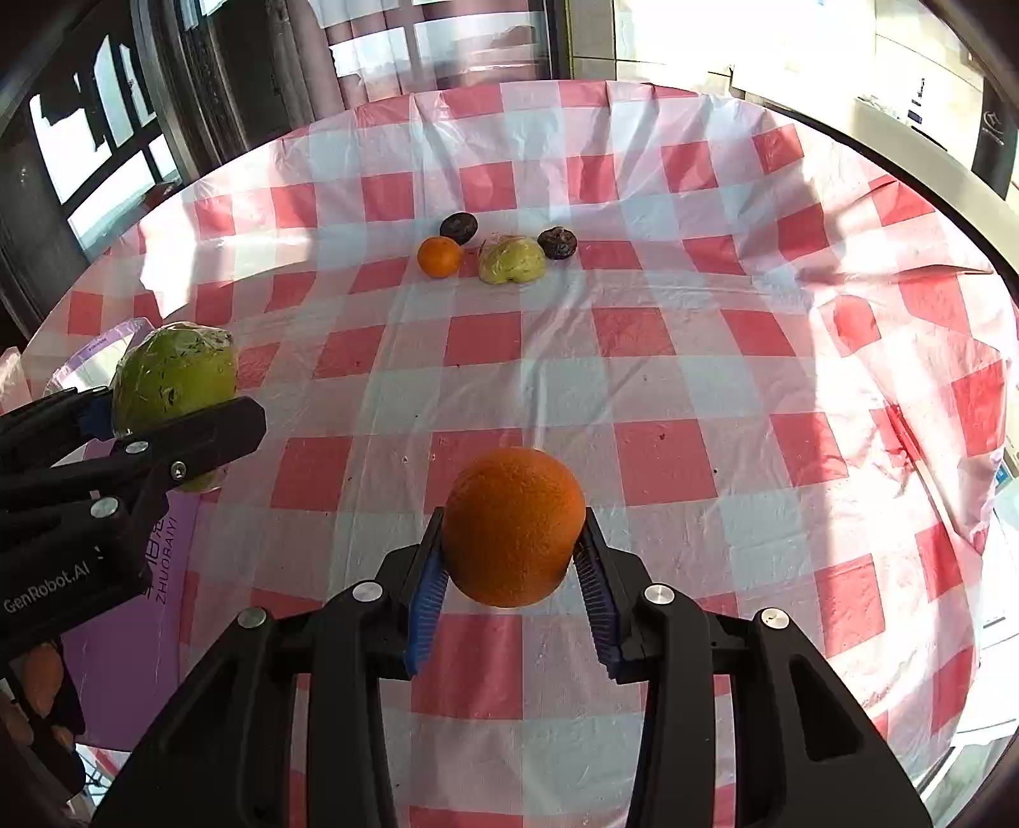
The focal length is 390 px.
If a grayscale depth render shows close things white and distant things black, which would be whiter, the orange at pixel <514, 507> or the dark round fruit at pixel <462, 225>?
the orange
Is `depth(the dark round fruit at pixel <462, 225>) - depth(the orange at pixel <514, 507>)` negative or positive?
positive
